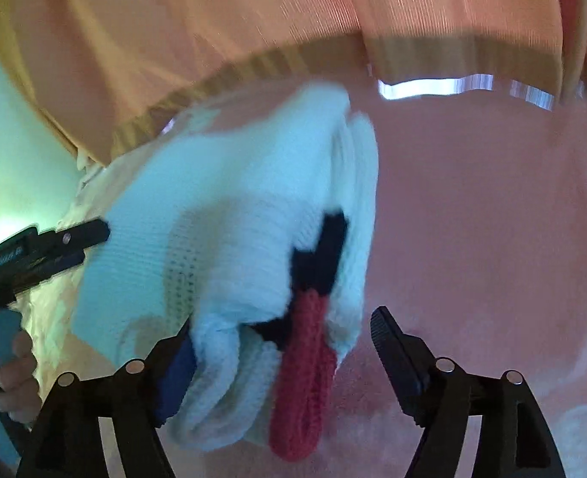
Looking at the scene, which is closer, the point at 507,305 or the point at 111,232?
the point at 507,305

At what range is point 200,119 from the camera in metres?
0.438

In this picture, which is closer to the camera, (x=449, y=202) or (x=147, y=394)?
(x=147, y=394)

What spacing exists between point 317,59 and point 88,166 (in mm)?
617

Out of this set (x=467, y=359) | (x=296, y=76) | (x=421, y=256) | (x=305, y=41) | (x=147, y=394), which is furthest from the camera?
(x=296, y=76)

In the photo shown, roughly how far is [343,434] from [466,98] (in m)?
0.356

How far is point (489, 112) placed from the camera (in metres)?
0.210

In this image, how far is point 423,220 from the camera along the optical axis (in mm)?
172

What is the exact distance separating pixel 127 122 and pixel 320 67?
39.8 centimetres

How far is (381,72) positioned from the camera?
0.825ft

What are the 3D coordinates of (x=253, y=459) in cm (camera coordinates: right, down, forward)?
(-2.3, 13.0, 11.4)

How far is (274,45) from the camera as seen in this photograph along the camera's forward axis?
308 mm

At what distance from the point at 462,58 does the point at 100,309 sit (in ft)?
1.448

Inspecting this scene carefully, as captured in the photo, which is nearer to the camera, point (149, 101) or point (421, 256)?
point (421, 256)

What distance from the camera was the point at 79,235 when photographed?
13.8cm

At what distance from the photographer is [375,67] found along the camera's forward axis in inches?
9.82

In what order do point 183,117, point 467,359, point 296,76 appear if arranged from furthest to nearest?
1. point 183,117
2. point 296,76
3. point 467,359

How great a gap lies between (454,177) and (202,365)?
216 millimetres

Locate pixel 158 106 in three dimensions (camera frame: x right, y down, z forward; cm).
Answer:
(-25.6, -25.3, 40.5)

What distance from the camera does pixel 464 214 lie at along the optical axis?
162 mm

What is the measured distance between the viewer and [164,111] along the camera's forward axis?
0.419 meters

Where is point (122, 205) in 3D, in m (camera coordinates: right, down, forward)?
(-0.139, -0.028, 0.180)
